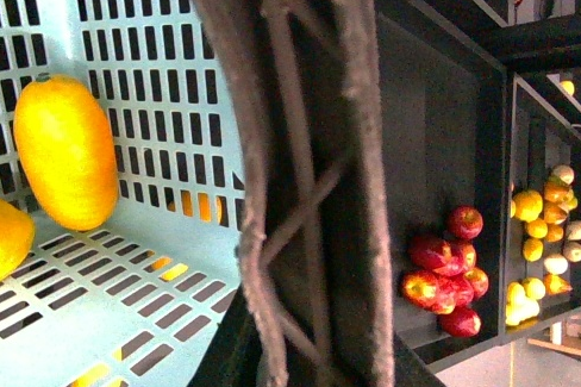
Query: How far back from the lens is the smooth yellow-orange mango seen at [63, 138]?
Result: about 10.8 inches
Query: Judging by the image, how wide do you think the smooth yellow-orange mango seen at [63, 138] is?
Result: about 2.2 inches
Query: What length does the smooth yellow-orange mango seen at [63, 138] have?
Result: about 3.9 inches
